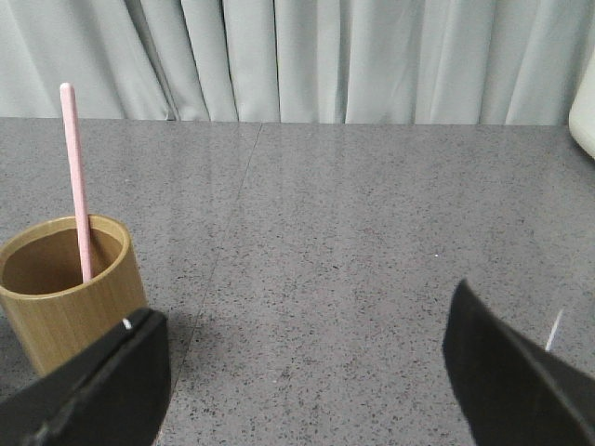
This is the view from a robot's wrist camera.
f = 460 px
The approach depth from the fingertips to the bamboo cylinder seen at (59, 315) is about 12.7 cm.
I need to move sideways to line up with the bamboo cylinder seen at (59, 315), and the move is 13.8 cm left.
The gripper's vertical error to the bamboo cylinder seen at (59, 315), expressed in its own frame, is 7.7 cm down.
